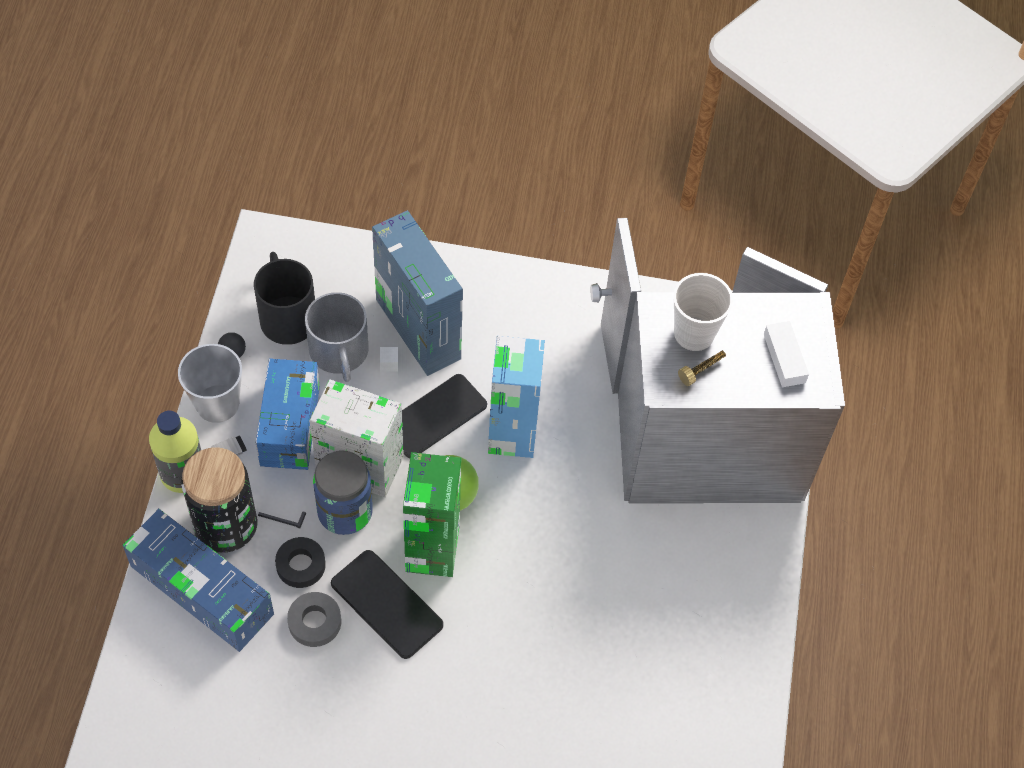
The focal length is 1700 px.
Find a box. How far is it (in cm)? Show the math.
Location: (418, 292)
Edge pixels: (374, 226), (460, 356)
Apparent span = sqrt((460 - 374)^2 + (356 - 226)^2) = 156 px
Physical span ≈ 23.0 cm
Distance from the camera = focal length * physical span / apparent span = 1700 * 23.0 / 156 = 250.6 cm
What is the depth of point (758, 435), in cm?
218.3
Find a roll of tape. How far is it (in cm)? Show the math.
Location: (300, 575)
Edge pixels: (275, 562), (325, 562)
Apparent span = 325 - 275 = 50 px
Physical span ≈ 6.6 cm
Distance from the camera = focal length * physical span / apparent span = 1700 * 6.6 / 50 = 224.4 cm
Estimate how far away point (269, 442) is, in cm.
229.4
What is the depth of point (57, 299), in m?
3.19
